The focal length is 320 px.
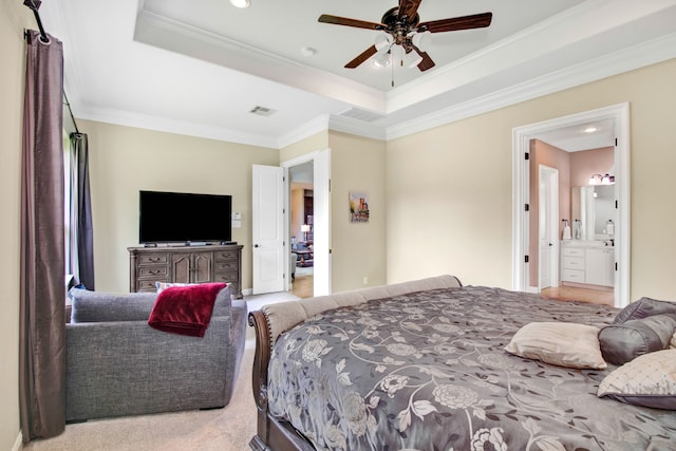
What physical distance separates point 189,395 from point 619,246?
373 centimetres

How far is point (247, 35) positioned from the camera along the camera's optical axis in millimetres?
3082

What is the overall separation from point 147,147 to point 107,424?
386 centimetres

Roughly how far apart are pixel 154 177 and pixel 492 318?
484 cm

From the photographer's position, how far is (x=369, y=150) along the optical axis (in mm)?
5133

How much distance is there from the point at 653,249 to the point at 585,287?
3837 millimetres

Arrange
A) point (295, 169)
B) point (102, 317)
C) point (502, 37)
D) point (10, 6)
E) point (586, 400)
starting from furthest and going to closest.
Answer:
point (295, 169) → point (502, 37) → point (102, 317) → point (10, 6) → point (586, 400)

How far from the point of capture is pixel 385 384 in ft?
3.44

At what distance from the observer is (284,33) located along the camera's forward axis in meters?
3.04

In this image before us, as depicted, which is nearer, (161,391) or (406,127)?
(161,391)

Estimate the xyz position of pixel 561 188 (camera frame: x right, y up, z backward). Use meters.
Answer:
(4.44, 0.73, -6.43)

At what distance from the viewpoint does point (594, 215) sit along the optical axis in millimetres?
6488

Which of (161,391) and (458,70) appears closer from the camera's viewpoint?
(161,391)

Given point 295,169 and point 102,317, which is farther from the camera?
point 295,169

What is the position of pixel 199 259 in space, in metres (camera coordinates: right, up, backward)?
(-1.99, -0.48, -4.63)

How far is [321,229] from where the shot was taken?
4805mm

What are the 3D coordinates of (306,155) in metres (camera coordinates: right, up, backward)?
(-0.50, 1.11, -5.15)

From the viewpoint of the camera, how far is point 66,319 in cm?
200

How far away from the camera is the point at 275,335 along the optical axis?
1591mm

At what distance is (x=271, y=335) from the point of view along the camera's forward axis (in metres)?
1.59

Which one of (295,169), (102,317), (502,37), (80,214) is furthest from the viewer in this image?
(295,169)

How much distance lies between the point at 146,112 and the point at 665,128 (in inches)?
229

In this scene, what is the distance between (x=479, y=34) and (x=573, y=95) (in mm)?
1167
